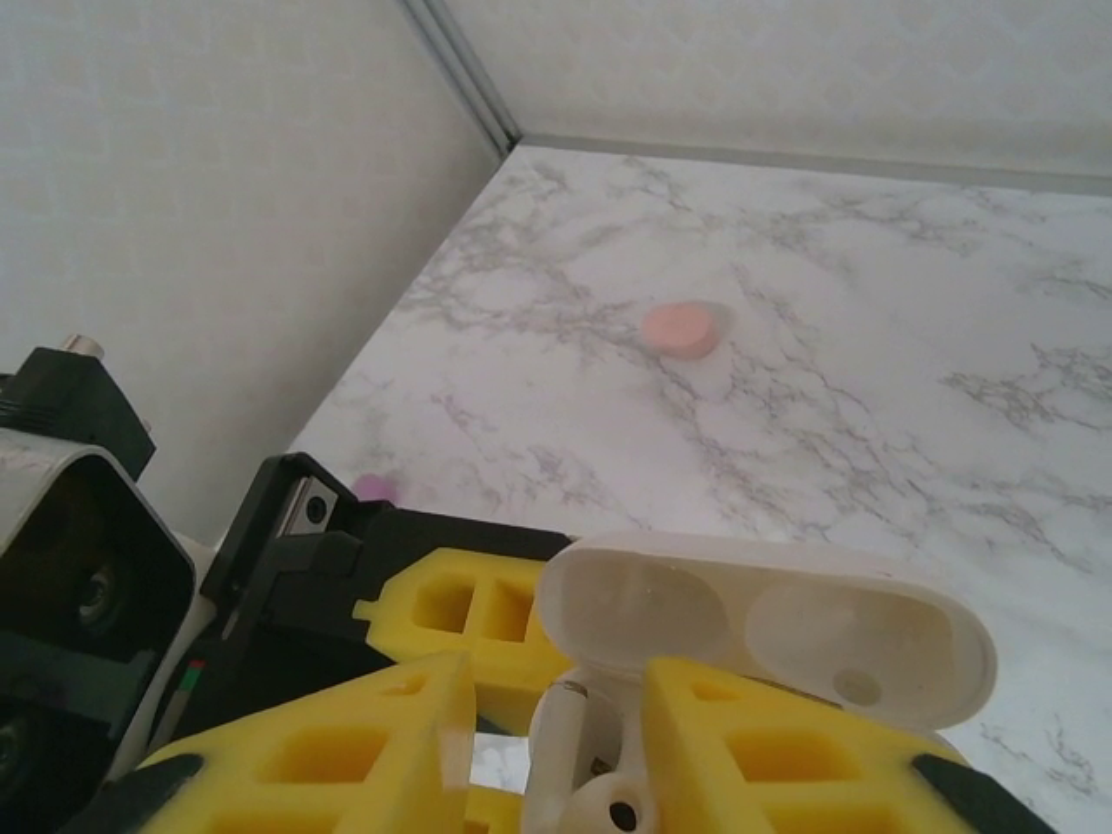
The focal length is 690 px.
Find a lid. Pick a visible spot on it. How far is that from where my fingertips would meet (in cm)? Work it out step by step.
Where the fingertips would meet: at (558, 682), depth ~ 9.3 cm
Lid: at (855, 629), depth ~ 8.9 cm
Ahead = object depth - fingertip depth = 8.9 - 9.3 = -0.4 cm
Right of the fingertips ~ 3.9 cm
Down from the fingertips ~ -0.8 cm
Total distance = sqrt(ahead**2 + right**2 + down**2) = sqrt((-0.4)**2 + 3.9**2 + (-0.8)**2) = 4.0 cm
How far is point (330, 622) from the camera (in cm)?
11.6
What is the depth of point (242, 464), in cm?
76.6
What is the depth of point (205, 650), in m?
0.118
